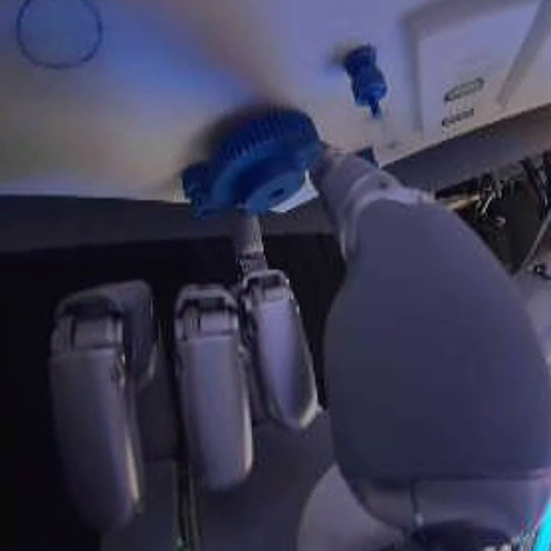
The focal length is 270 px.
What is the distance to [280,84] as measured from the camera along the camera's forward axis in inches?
3.85

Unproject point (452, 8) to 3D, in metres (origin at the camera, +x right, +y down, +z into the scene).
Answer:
(0.058, -0.076, 0.060)

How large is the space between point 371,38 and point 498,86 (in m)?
0.10

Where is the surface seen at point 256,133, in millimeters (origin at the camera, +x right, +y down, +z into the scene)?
(-9, -49, 111)

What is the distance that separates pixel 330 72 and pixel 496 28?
72 mm

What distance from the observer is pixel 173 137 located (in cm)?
11.2

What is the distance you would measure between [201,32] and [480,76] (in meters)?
0.13

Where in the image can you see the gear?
(260, 163)

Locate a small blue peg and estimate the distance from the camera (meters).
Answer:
[363, 80], 0.087 meters

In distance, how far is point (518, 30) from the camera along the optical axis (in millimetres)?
62

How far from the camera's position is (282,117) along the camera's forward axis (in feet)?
0.37

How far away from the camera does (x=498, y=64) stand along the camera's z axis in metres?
0.09

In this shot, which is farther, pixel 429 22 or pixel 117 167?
pixel 117 167

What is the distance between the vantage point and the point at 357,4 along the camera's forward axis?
0.06m

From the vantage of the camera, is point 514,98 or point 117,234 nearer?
point 514,98

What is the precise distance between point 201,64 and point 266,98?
0.114ft

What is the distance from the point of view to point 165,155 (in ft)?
0.41

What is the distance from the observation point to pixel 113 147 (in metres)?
0.10

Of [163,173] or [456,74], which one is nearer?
[456,74]
